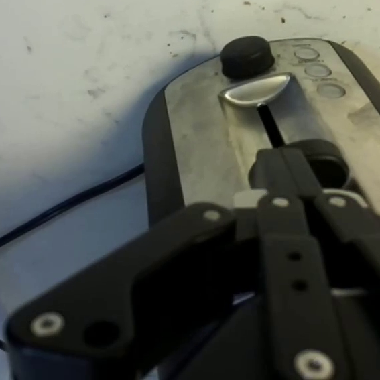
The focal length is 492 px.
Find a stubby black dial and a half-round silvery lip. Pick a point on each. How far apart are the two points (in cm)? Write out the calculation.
Stubby black dial: pixel (246, 56), depth ≈ 25.9 cm
Half-round silvery lip: pixel (257, 89), depth ≈ 25.8 cm
Offset in the image plane ≈ 1.9 cm
Depth offset = 25.9 - 25.8 = 0.1 cm
Total distance = sqrt(offset in the image plane^2 + depth offset^2) = sqrt(1.9^2 + 0.1^2) = 1.9 cm
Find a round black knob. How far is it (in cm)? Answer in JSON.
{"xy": [334, 163], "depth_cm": 18.6}
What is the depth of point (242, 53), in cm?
26.1
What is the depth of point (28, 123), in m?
0.321
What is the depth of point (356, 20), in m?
0.309
